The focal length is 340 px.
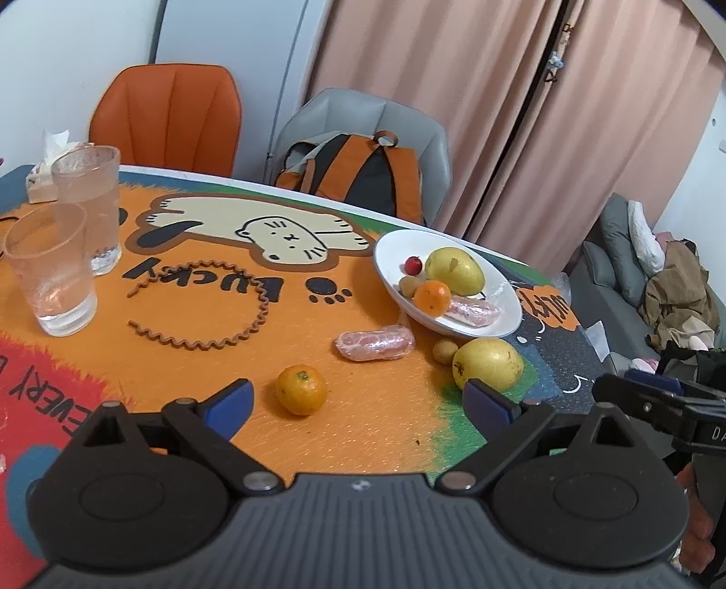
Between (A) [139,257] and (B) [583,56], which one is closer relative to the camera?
(A) [139,257]

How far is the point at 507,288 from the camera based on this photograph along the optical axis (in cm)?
43.7

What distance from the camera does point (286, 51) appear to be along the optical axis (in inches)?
32.23

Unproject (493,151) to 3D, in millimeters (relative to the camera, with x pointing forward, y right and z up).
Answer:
(1443, 658, 735)

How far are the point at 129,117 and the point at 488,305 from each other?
1.05 m

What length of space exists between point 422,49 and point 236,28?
0.82 m

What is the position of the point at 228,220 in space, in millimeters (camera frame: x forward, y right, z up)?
(429, -179, 110)

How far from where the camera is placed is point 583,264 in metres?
1.80

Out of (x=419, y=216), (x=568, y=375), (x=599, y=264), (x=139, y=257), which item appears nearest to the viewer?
(x=139, y=257)

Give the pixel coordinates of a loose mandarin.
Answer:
(301,389)

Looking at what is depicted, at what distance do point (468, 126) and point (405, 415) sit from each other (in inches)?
60.68

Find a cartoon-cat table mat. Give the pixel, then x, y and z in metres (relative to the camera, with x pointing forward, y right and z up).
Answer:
(354, 430), at (0.260, -0.004, -0.104)

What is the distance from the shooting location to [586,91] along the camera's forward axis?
1169mm

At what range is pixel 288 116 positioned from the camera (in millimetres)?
965

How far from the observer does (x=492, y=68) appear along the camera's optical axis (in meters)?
1.21

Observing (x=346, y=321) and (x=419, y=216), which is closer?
(x=346, y=321)

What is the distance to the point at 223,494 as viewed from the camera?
0.174 feet

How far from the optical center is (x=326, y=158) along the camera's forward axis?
0.76 metres

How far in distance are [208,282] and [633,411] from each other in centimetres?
37.6
